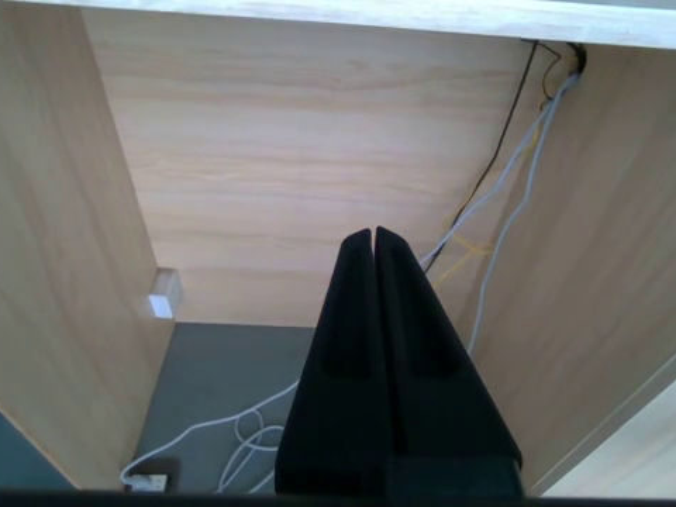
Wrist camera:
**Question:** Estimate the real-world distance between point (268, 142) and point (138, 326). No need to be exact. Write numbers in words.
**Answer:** Forty-five centimetres

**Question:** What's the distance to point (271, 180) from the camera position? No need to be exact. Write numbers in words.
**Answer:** Eighty-eight centimetres

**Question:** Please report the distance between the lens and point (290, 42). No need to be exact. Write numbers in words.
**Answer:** Seventy-one centimetres

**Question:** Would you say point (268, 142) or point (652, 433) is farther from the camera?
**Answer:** Point (268, 142)

